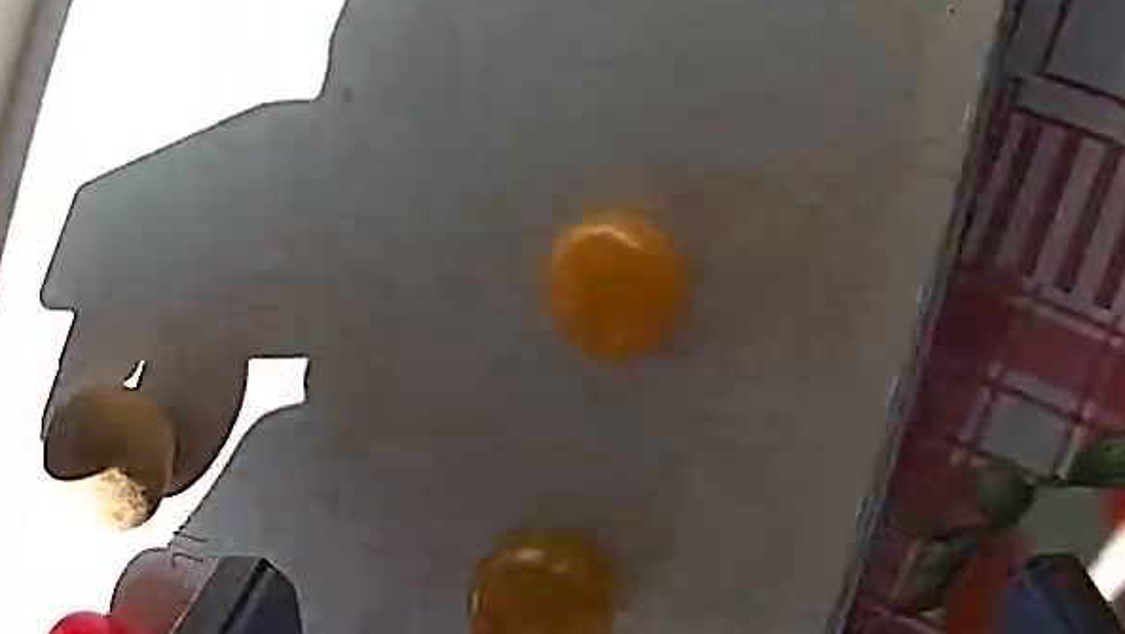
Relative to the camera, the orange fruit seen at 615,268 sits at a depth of 17.4 centimeters.
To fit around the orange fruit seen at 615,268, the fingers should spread 2.2 centimeters.
